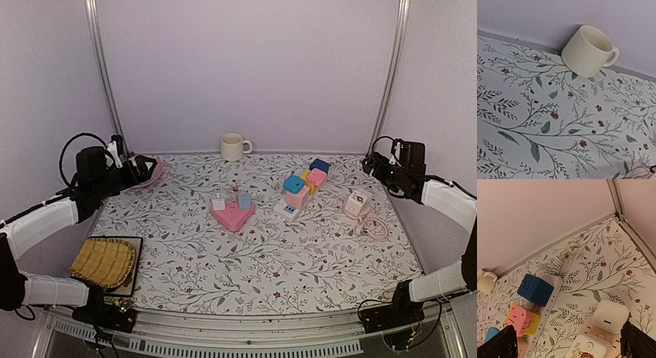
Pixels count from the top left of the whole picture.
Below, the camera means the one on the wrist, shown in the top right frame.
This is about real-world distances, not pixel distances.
* **spatial distance point (590, 96) to point (552, 157):** 18.7 cm
* **larger camera distance point (573, 149) or point (590, 96):** Point (590, 96)
* **camera-to-point (520, 74) distance:** 44.3 cm
